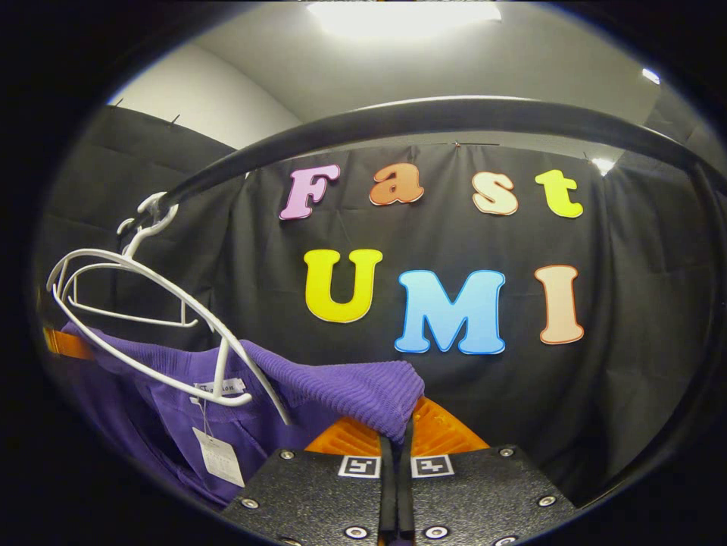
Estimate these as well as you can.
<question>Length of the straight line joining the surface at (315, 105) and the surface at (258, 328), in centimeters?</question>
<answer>About 240.2 centimeters.</answer>
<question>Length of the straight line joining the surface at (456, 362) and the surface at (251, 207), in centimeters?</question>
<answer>About 127.6 centimeters.</answer>
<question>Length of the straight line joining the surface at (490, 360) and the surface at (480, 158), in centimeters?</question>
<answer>About 95.3 centimeters.</answer>
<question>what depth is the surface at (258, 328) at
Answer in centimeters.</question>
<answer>Roughly 95.1 centimeters from the viewpoint.</answer>
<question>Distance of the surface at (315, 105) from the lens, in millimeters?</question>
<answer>1892 millimeters from the camera.</answer>
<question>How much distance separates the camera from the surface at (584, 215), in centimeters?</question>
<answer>Looks like 66.4 centimeters.</answer>
